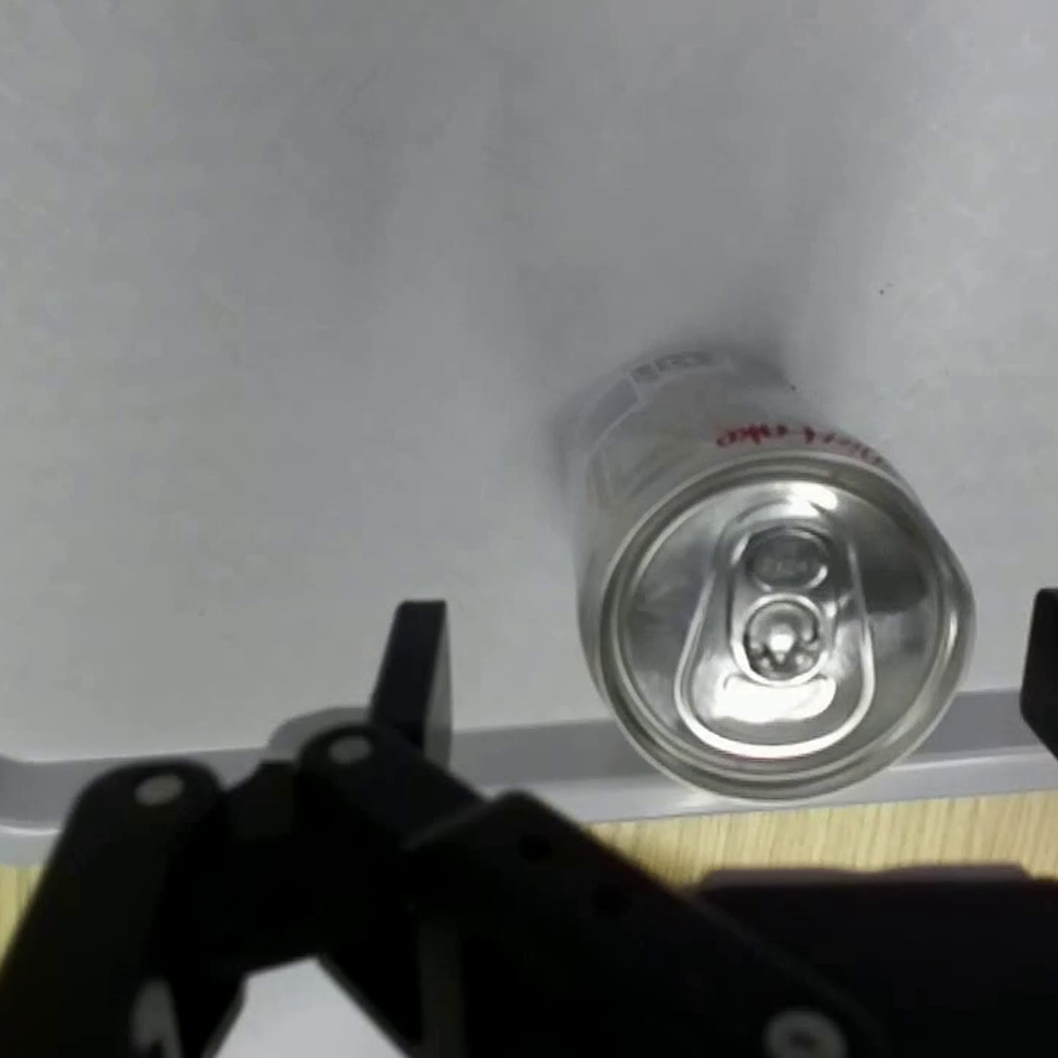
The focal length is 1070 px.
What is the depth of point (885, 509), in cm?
14.8
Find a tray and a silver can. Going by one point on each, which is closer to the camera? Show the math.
Tray: at (152, 281), depth ≈ 24.2 cm
Silver can: at (772, 578), depth ≈ 15.1 cm
Depths: 15.1 < 24.2
Closer to the camera: silver can
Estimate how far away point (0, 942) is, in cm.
29.1
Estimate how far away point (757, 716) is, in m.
0.16
